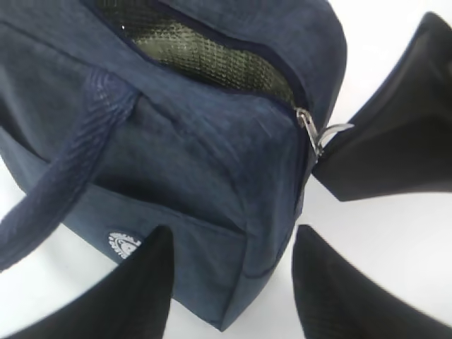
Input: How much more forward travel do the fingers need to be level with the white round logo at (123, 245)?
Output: about 6.9 centimetres
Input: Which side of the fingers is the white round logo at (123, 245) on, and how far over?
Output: left by 6.2 centimetres
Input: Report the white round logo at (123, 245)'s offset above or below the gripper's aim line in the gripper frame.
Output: down by 4.7 centimetres
